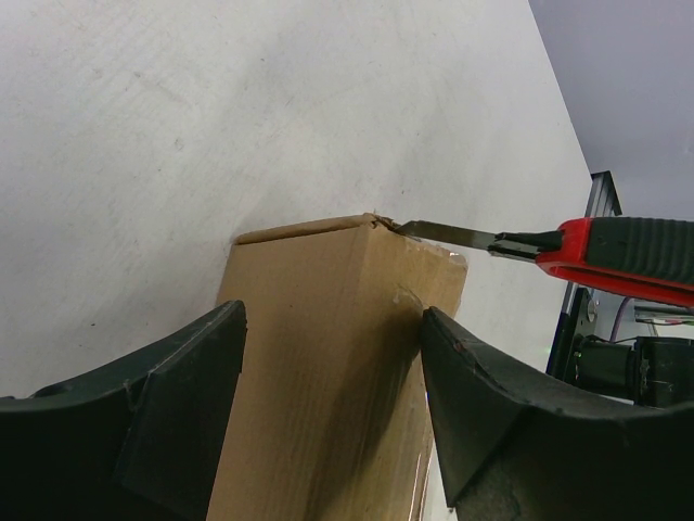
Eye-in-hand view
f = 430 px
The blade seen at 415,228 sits four centimetres from the gripper's fingertips.
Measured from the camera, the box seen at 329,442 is twelve centimetres away.
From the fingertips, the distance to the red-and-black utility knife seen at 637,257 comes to nine centimetres.
